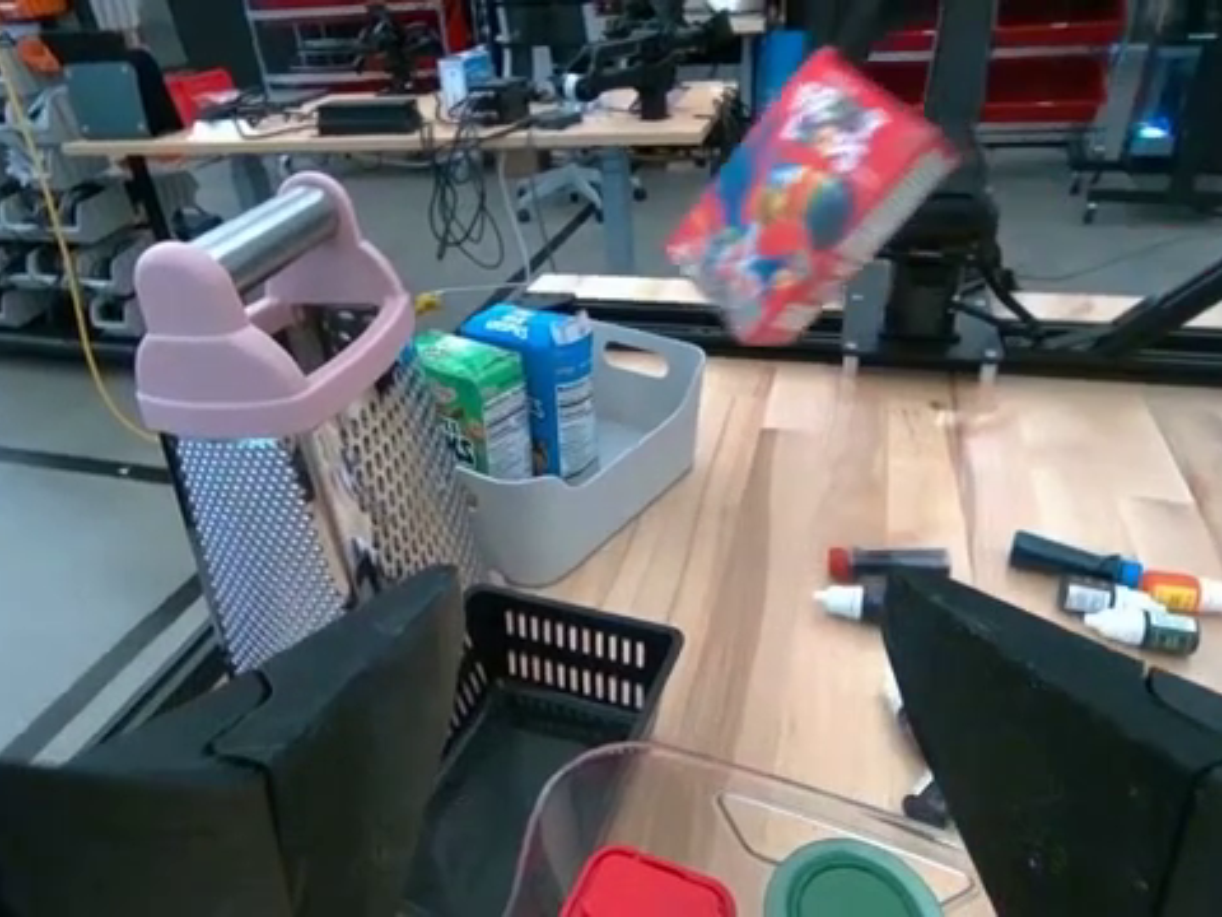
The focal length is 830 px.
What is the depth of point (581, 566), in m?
0.50
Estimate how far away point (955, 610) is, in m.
0.09
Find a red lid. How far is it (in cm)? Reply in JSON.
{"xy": [653, 877], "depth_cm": 24.6}
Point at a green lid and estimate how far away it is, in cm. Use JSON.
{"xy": [838, 880], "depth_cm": 21.9}
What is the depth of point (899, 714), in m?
0.39
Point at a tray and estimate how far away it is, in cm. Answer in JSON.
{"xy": [543, 518], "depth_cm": 46.2}
